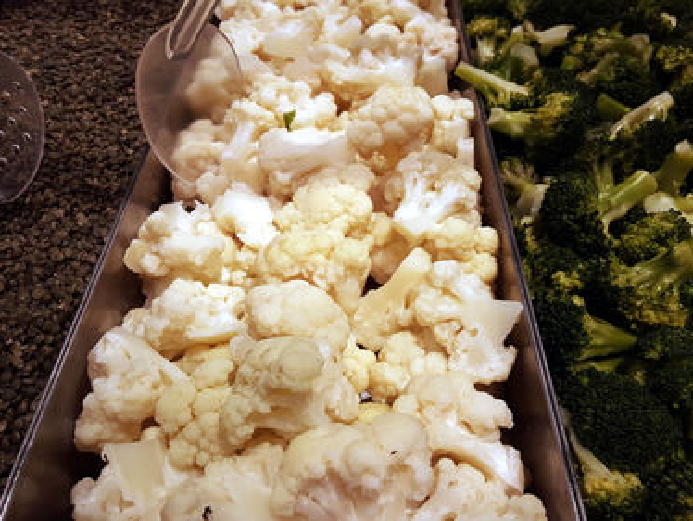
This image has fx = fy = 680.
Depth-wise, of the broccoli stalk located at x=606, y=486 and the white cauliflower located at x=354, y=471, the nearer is the white cauliflower.
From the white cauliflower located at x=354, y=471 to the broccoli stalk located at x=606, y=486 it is 3.9 inches.
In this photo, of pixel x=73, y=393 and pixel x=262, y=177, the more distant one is pixel x=262, y=177.
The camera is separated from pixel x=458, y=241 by 10.9 inches.
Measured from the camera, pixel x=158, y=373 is 9.8 inches away.
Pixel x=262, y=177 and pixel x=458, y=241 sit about 4.0 inches from each other.
